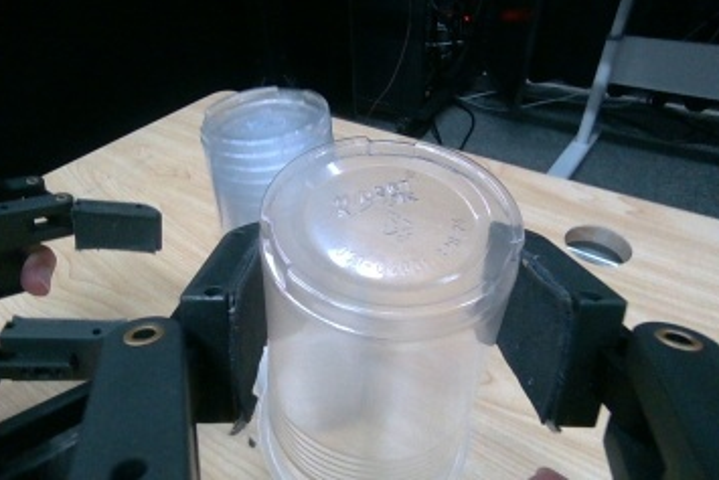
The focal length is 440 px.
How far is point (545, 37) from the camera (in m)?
1.873
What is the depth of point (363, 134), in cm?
53.8
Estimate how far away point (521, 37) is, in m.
1.592
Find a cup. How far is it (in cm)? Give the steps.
Pixel: (391, 244)
Endpoints: (266, 306), (501, 312)
Apparent span = √((501 − 266)² + (312 − 306)²) = 235 px
Actual span ≈ 4.6 cm
Distance from the camera = focal length × actual span / apparent span = 440 × 4.6 / 235 = 8.6 cm
